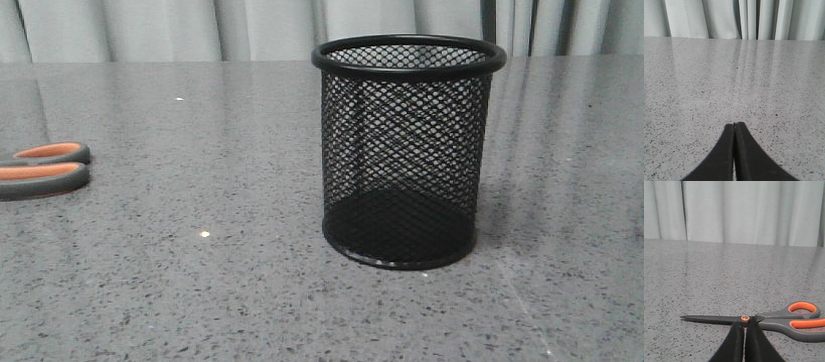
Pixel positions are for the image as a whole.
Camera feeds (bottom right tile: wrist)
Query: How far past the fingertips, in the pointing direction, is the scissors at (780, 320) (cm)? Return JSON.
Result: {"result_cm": 13.7}
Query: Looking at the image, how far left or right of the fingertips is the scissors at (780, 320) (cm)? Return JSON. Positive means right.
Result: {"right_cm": 4.6}
